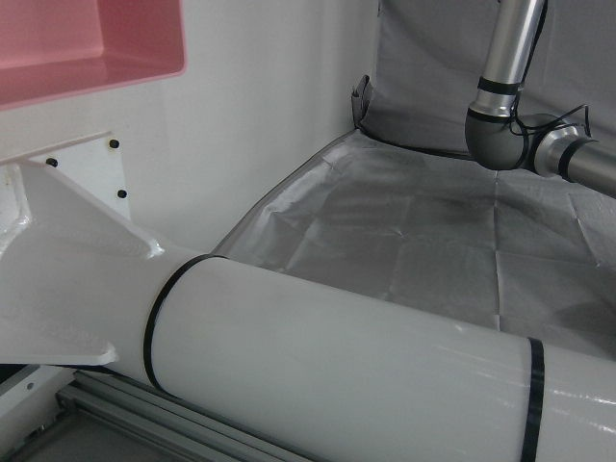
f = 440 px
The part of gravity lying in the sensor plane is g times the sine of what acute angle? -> 70°
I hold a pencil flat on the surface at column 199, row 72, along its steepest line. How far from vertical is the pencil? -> 90°
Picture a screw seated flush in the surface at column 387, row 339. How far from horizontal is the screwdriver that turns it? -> 0°
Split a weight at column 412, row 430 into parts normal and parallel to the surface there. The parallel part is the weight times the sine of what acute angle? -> 89°
